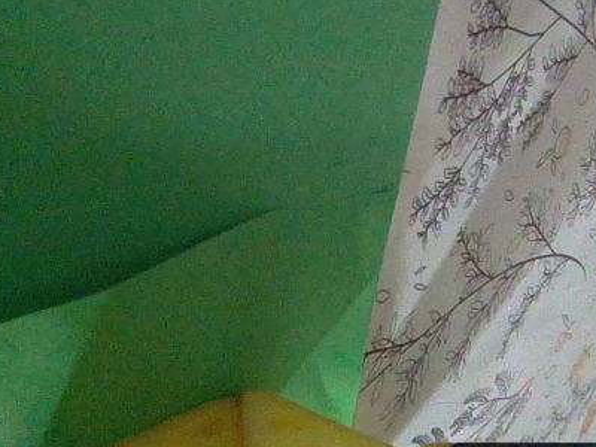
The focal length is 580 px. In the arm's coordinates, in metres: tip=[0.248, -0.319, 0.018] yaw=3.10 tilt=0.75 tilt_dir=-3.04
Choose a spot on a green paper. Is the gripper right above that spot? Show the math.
Green paper: at (262, 307)
Spot straight below the gripper: (238, 419)
Gap right in the picture ≈ 0.004 m
Gap up in the picture ≈ 0.019 m
Picture right, in the arm's axes = (cos(yaw), sin(yaw)) = (cos(3.10), sin(3.10)) = (-0.999, 0.042)
Picture up, in the arm's axes = (-sin(yaw), cos(yaw)) = (-0.042, -0.999)
Move = gap right · picture right + gap up · picture up = 0.004 · (-0.999, 0.042) + 0.019 · (-0.042, -0.999) = (-0.005, -0.019) m
New position = tip + move = (0.248, -0.319) + (-0.005, -0.019) = (0.243, -0.338) m
Length of the move = √((-0.005)² + (-0.019)²) = 0.01965 m
Lined up (within 0.02 m)? 0.01965 < 0.02, so yes
